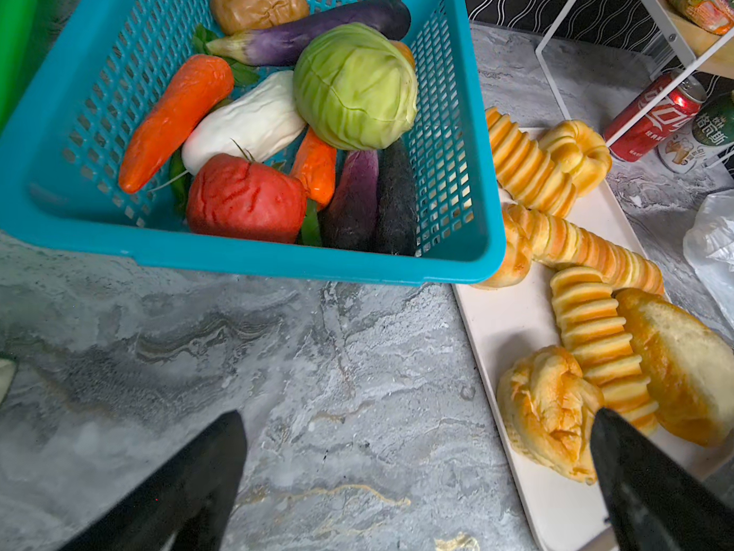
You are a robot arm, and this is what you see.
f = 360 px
Operator: Suppose a detector swapped the horizontal pixel positions of the cabbage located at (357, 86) and the carrot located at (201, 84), with x growing rightward. Would the x-value it gives the carrot be too small or too large? Answer in JSON.
Robot: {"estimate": "too large"}
Operator: If the gripper moved a little to the right in this view, would it get closer to the carrot? Answer in JSON.
Robot: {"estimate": "no"}
Operator: Suppose you trimmed away the left half of the picture. Would most of the blue basket located at (53, 197) remain? Answer in JSON.
Robot: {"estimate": "no"}
Operator: Should a person facing the camera turn left to look at the blue basket located at (53, 197)? Answer in JSON.
Robot: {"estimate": "no"}
